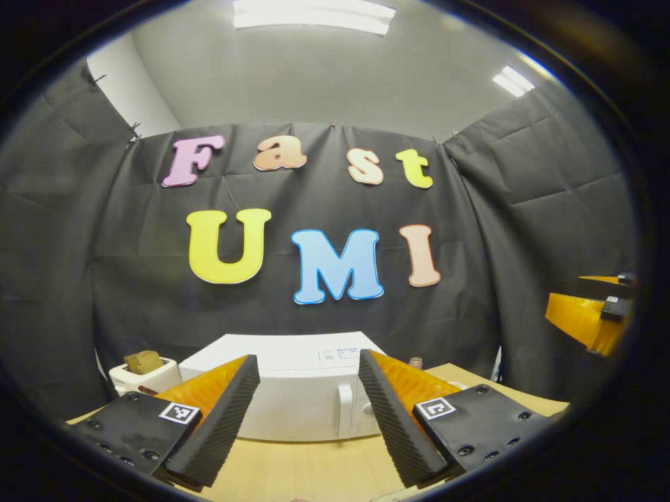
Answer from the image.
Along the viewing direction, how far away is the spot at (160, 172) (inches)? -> It's 30.8 in away.
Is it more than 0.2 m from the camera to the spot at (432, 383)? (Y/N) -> N
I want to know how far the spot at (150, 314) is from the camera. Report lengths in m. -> 0.616 m, roughly.
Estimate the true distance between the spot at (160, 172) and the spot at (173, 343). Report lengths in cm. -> That's roughly 90.9 cm.
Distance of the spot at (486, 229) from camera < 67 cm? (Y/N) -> N
